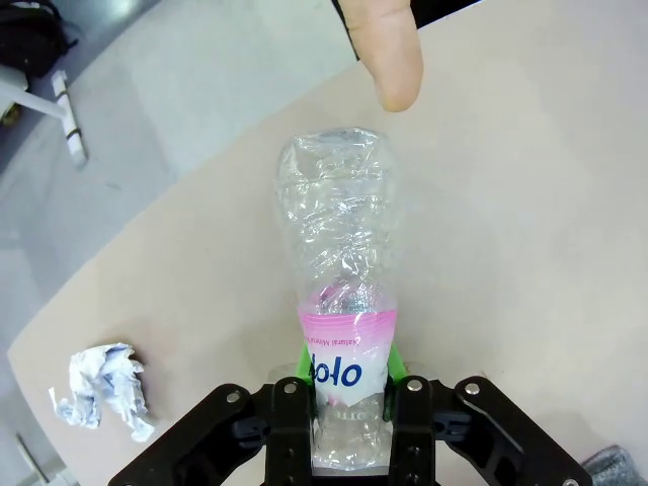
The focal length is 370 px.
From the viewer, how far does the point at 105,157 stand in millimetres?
1165

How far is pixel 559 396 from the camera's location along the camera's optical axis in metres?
0.16

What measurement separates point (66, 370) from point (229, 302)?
0.483 ft

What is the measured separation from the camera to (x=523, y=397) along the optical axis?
16.5 centimetres

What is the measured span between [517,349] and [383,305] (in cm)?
9.8

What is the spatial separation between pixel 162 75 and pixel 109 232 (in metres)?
0.60

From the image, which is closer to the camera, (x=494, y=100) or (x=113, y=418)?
(x=494, y=100)

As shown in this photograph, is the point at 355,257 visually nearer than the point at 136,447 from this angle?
Yes

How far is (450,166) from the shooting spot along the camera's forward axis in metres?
0.17

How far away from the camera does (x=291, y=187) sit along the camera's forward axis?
0.12m

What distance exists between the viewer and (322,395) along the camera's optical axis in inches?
4.48

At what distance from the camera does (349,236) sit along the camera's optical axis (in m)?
0.12

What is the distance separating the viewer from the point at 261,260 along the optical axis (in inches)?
7.01

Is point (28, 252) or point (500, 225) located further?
point (28, 252)

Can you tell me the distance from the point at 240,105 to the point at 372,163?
3.594 feet

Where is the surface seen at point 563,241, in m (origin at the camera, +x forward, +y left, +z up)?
(0.159, -0.118, 0.003)

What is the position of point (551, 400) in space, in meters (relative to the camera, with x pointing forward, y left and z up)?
(0.163, -0.122, -0.083)
